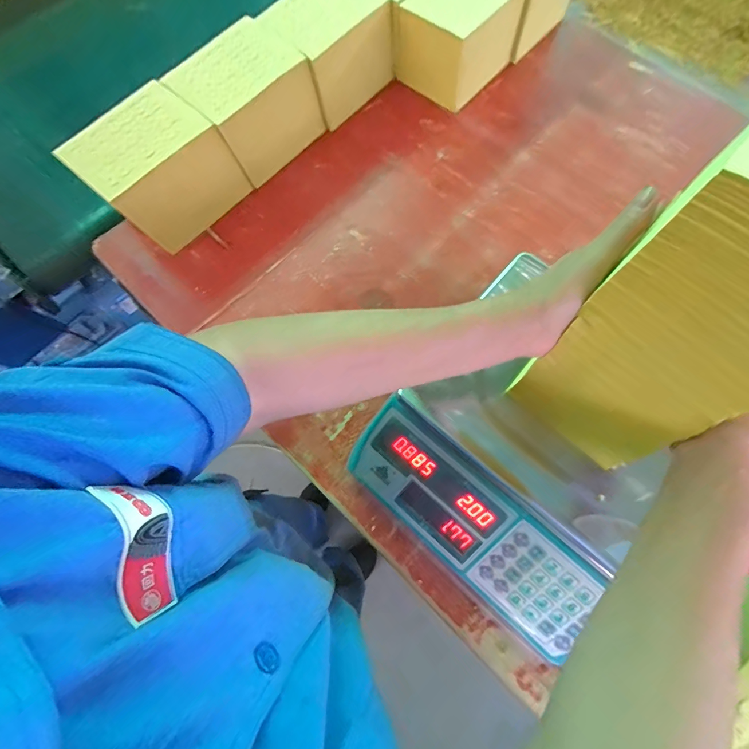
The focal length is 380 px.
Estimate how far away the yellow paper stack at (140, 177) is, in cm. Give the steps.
Edge pixels: (103, 114), (214, 224)
Real size ≈ 21.7 cm
Size in the image = sqrt((214 - 103)^2 + (224 - 114)^2) = 156 px
Depth = focal length * real size / size in the image = 380 * 21.7 / 156 = 52.9 cm
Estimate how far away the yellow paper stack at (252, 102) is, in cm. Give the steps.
Edge pixels: (210, 41), (305, 149)
Real size ≈ 21.2 cm
Size in the image = sqrt((305 - 210)^2 + (149 - 41)^2) = 144 px
Depth = focal length * real size / size in the image = 380 * 21.2 / 144 = 55.9 cm
